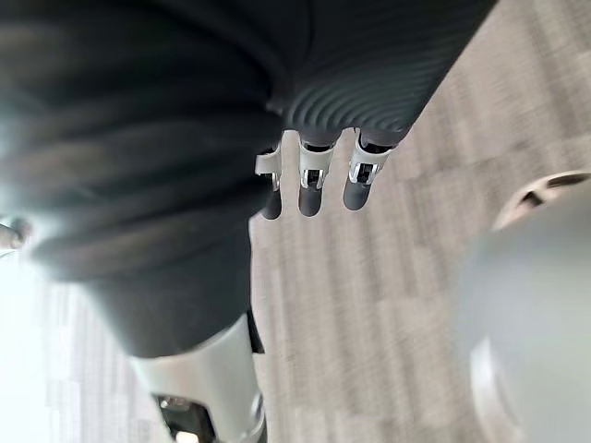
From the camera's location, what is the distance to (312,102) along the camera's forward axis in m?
0.075

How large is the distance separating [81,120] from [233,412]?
65 mm

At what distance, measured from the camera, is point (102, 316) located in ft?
0.184

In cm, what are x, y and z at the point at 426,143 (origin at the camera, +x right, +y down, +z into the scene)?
(26.2, -16.9, 53.4)

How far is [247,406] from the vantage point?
0.068 meters

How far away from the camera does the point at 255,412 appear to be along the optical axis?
0.071 m

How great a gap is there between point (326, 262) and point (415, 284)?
0.182 meters

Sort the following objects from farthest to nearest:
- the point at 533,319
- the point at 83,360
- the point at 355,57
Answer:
the point at 83,360, the point at 533,319, the point at 355,57

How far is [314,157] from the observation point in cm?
14.9

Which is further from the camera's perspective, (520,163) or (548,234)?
(520,163)

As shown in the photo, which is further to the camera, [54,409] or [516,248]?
[54,409]

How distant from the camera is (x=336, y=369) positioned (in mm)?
582

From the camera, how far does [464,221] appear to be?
1.607 feet

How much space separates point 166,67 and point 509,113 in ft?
2.001

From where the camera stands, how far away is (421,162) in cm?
53.5

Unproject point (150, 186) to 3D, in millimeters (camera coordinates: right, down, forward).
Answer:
(-23, -8, 47)

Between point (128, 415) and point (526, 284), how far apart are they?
1.131 m

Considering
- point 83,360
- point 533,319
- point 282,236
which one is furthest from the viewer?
point 83,360

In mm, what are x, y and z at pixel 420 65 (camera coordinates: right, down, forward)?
(33, -41, 70)

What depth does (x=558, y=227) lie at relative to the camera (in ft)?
0.493

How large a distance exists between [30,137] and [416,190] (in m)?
0.572

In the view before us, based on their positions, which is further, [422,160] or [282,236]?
[282,236]

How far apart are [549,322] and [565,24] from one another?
0.590 metres
